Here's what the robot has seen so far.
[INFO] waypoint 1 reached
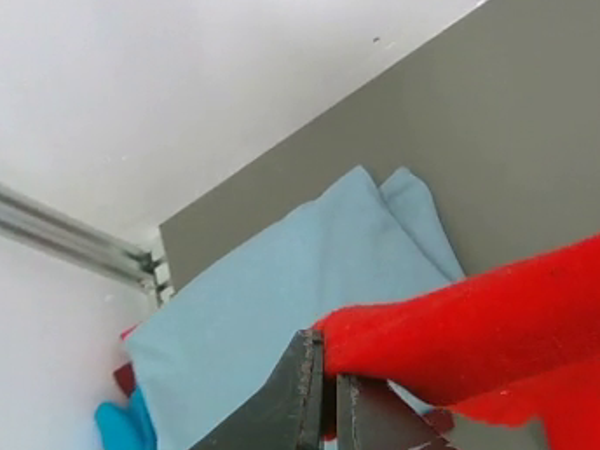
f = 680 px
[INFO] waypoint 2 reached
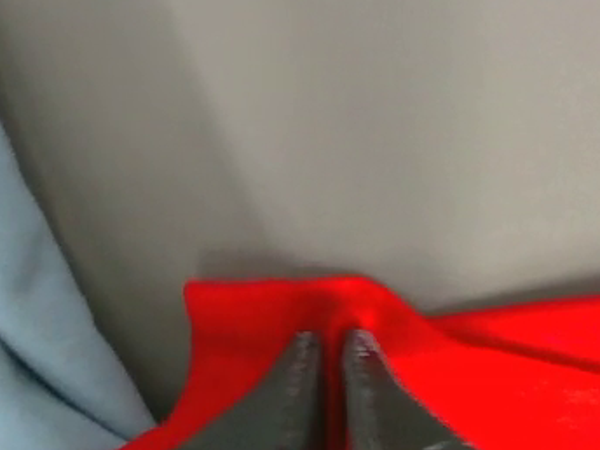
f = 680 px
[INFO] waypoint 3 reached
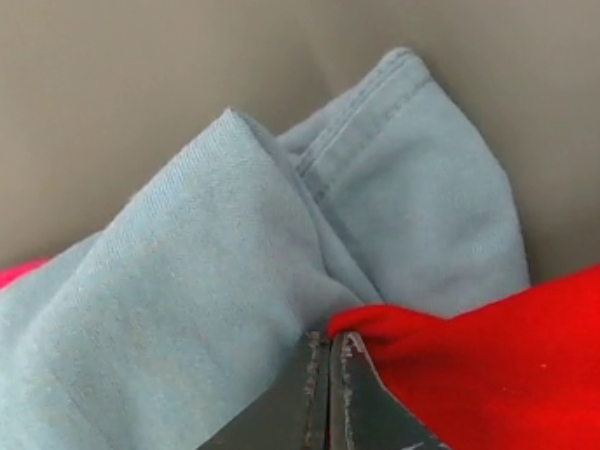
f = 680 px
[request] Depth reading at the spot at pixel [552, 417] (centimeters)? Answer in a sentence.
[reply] From the viewpoint of this photo, the spot at pixel [552, 417] is 13.0 cm away.
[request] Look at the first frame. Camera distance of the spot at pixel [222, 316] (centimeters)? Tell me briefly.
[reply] The spot at pixel [222, 316] sits 51.5 cm from the camera.
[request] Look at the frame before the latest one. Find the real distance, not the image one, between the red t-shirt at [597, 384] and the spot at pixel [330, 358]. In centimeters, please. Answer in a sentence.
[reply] The real-world distance between the red t-shirt at [597, 384] and the spot at pixel [330, 358] is approximately 5.6 cm.
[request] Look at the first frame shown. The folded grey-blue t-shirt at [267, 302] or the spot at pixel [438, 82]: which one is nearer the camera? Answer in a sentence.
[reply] Weighing the folded grey-blue t-shirt at [267, 302] against the spot at pixel [438, 82] for camera distance, the nearer is the folded grey-blue t-shirt at [267, 302].
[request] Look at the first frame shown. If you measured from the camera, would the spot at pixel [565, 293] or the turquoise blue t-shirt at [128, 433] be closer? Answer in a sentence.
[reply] Depth-wise, of the spot at pixel [565, 293] and the turquoise blue t-shirt at [128, 433], the nearer is the spot at pixel [565, 293].
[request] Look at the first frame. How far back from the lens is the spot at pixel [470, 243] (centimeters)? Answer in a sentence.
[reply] The distance from the camera to the spot at pixel [470, 243] is 51.9 cm.
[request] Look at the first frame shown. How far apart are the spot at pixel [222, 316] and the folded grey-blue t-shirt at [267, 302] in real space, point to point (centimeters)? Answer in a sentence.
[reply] Measured point to point, the spot at pixel [222, 316] and the folded grey-blue t-shirt at [267, 302] are 4.1 cm apart.
